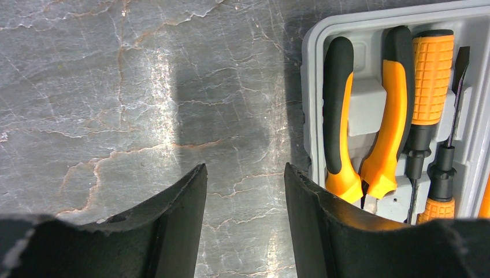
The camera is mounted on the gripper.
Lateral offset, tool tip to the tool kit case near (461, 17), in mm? 120mm right
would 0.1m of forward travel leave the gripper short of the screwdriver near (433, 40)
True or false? False
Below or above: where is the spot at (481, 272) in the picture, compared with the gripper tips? Below
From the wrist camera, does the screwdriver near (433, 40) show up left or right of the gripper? Right
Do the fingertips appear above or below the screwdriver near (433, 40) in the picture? Below
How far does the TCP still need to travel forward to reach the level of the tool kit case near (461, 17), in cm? 5.9cm
